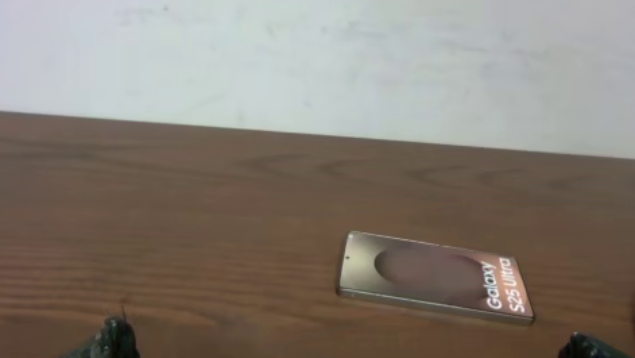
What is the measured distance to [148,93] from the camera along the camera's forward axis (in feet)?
1.908

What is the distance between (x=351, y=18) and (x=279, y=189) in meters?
0.233

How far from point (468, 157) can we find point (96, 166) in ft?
1.509

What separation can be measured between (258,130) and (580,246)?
0.419 meters

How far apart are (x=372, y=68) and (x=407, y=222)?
0.752 ft

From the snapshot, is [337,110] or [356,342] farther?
[337,110]

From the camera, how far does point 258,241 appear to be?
0.396 metres

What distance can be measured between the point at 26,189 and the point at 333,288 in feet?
1.009

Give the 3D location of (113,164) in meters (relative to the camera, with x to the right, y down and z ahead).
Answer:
(-0.218, -0.015, 0.494)

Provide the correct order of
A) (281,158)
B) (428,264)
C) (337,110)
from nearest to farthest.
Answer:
(428,264)
(281,158)
(337,110)

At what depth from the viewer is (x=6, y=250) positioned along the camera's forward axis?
0.360 m

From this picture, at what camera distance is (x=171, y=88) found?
579 mm

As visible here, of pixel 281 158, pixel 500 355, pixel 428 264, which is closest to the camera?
pixel 500 355

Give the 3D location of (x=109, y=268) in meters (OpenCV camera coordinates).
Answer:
(-0.160, 0.070, 0.352)

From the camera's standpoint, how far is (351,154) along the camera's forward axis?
569 millimetres

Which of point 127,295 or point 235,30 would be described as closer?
point 127,295

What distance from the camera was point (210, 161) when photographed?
0.518 metres

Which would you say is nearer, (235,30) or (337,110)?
(235,30)

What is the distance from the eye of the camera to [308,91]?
58.6cm

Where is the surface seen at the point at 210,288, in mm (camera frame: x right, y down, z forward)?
(-81, 84, 341)

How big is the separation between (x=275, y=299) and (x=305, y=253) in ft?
0.205

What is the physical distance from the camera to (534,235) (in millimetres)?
444

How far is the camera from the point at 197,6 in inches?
21.08
